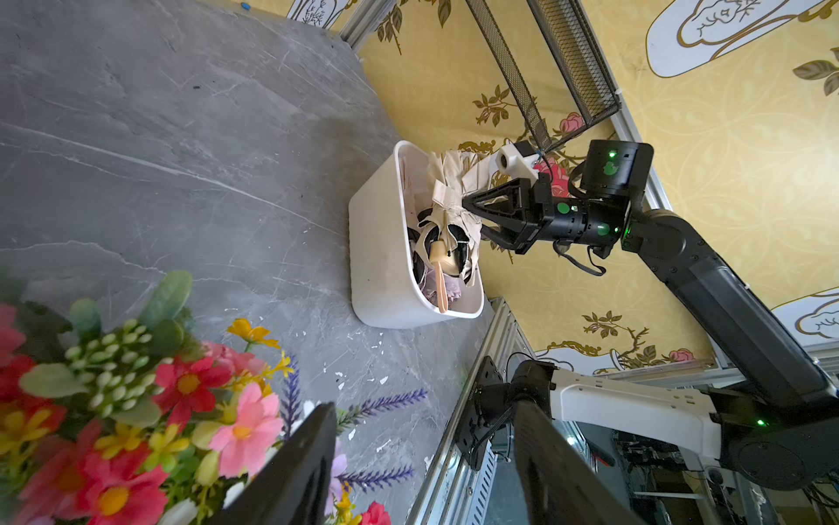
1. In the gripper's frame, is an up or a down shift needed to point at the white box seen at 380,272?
down
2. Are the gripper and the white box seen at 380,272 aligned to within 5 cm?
No
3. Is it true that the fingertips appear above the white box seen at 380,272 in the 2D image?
No
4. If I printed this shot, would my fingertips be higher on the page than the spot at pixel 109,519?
Yes
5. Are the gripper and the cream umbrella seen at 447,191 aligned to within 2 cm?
No
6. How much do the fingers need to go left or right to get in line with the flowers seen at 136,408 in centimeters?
11 left
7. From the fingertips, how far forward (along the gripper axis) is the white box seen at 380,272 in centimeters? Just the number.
26
